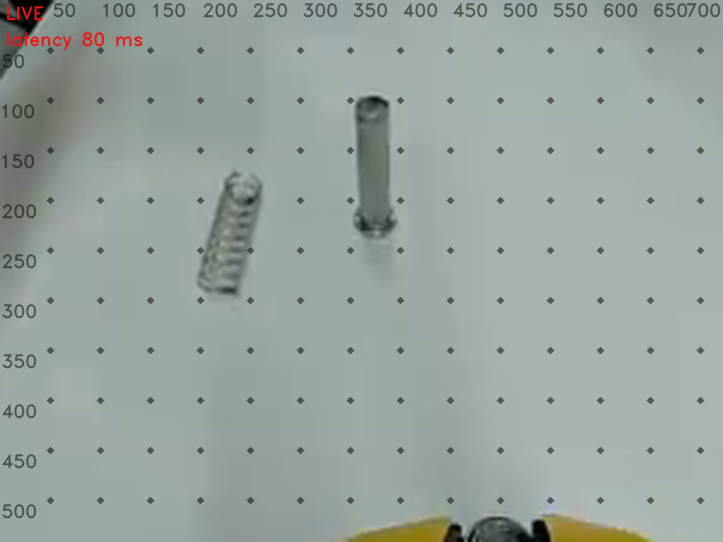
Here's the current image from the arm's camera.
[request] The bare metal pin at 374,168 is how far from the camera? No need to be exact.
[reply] Approx. 8 inches
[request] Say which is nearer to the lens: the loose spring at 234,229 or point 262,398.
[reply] Point 262,398
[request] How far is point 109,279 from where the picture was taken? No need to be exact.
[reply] Approx. 9 inches
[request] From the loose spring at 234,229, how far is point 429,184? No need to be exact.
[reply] Approx. 3 inches
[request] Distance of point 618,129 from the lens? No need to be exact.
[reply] Approx. 11 inches
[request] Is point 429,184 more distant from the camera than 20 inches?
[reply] No
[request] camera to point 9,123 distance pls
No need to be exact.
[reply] Approx. 12 inches
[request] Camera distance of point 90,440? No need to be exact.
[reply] Approx. 7 inches
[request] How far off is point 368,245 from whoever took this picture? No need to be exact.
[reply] Approx. 9 inches
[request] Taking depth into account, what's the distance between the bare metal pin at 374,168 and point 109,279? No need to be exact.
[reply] Approx. 4 inches
